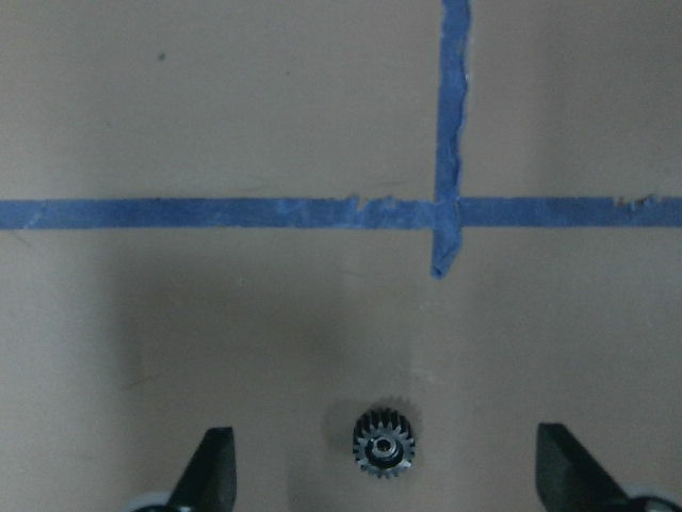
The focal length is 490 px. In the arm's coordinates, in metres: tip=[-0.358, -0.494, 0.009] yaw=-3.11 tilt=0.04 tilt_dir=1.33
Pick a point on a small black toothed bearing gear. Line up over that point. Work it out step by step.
Small black toothed bearing gear: at (382, 434)
Where the gripper would land: (379, 413)
Gap right in the picture ≈ 0.001 m
Gap up in the picture ≈ -0.007 m
Picture right, in the arm's axes = (cos(yaw), sin(yaw)) = (cos(-3.11), sin(-3.11)) = (-1.000, -0.032)
Picture up, in the arm's axes = (-sin(yaw), cos(yaw)) = (0.032, -1.000)
Move = gap right · picture right + gap up · picture up = 0.001 · (-1.000, -0.032) + (-0.007) · (0.032, -1.000) = (-0.001, 0.007) m
Target = tip + move = (-0.358, -0.494) + (-0.001, 0.007) = (-0.359, -0.487) m
Distance to move = √((-0.001)² + 0.007²) = 0.007 m
Lined up to begin with (within 0.02 m)? 0.007 < 0.02, so yes
